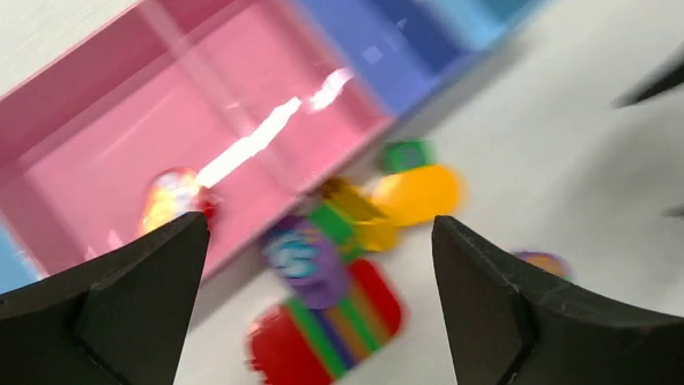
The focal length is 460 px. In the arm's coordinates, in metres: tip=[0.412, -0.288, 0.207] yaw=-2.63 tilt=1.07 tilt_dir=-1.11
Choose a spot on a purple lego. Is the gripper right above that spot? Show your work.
Purple lego: at (297, 247)
Where the gripper would land: (308, 242)
Gap right in the image ≈ -0.008 m
Gap up in the image ≈ -0.004 m
Image right, in the arm's axes = (cos(yaw), sin(yaw)) = (cos(-2.63), sin(-2.63)) = (-0.872, -0.490)
Image up, in the arm's axes = (-sin(yaw), cos(yaw)) = (0.490, -0.872)
Move = gap right · image right + gap up · image up = -0.008 · (-0.872, -0.490) + (-0.004) · (0.490, -0.872) = (0.005, 0.007) m
Goal = tip + move = (0.412, -0.288) + (0.005, 0.007) = (0.417, -0.281) m
Distance to move = √(0.005² + 0.007²) = 0.009 m
Lined up (within 0.02 m)? 0.009 < 0.02, so yes
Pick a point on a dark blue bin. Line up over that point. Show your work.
Dark blue bin: at (396, 45)
Where the gripper would land: (308, 242)
Gap right in the image ≈ 0.070 m
Gap up in the image ≈ 0.160 m
Image right, in the arm's axes = (cos(yaw), sin(yaw)) = (cos(-2.63), sin(-2.63)) = (-0.872, -0.490)
Image up, in the arm's axes = (-sin(yaw), cos(yaw)) = (0.490, -0.872)
Move = gap right · image right + gap up · image up = 0.070 · (-0.872, -0.490) + 0.160 · (0.490, -0.872) = (0.017, -0.174) m
Goal = tip + move = (0.412, -0.288) + (0.017, -0.174) = (0.429, -0.462) m
Distance to move = √(0.017² + (-0.174)²) = 0.175 m
Lined up already (within 0.02 m)? 0.175 ≥ 0.02, so no
